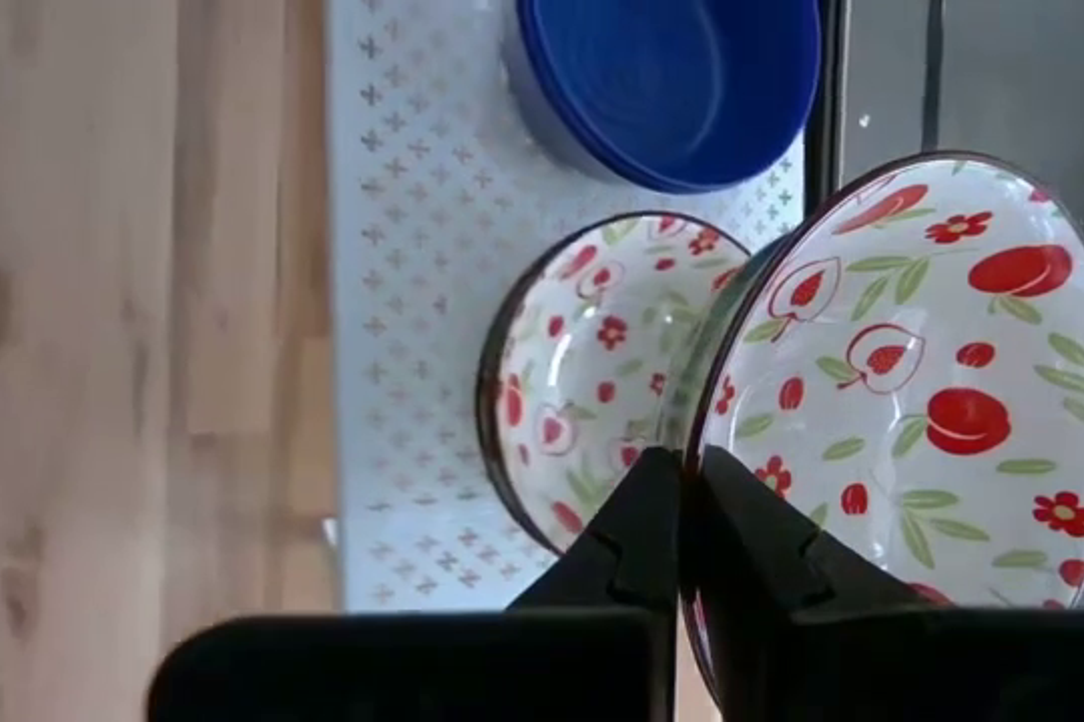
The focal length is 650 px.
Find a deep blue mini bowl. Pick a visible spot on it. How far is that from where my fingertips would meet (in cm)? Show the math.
Where the fingertips would meet: at (687, 473), depth: about 10.9 cm
Deep blue mini bowl: at (675, 79), depth: about 27.5 cm
Forward = object depth - fingertip depth = 27.5 - 10.9 = 16.6 cm
Right of the fingertips: about 1.1 cm
Down from the fingertips: about -13.9 cm
Straight-line distance = sqrt(forward^2 + right^2 + down^2) = sqrt(16.6^2 + 1.1^2 + (-13.9)^2) = 21.7 cm
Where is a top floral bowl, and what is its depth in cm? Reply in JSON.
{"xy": [902, 380], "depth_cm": 16.7}
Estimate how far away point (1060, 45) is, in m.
2.28
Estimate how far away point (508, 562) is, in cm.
25.9
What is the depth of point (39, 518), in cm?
28.7
